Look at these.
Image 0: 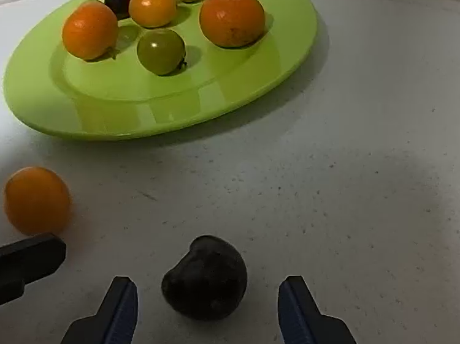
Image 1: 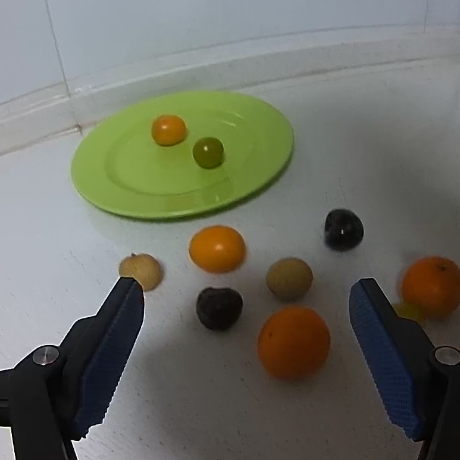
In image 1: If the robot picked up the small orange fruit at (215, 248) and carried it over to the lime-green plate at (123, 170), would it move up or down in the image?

Up.

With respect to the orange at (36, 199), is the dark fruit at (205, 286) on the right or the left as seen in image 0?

Right.

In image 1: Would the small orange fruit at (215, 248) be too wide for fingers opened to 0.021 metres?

Yep.

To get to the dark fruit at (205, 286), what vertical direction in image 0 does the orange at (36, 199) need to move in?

Down.

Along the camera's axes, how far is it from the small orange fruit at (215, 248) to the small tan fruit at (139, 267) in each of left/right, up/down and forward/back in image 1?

Left 0.049 metres, down 0.012 metres, back 0.007 metres.

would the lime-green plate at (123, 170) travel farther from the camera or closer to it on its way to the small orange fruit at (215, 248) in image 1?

Closer.

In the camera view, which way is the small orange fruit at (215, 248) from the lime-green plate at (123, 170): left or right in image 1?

Right.

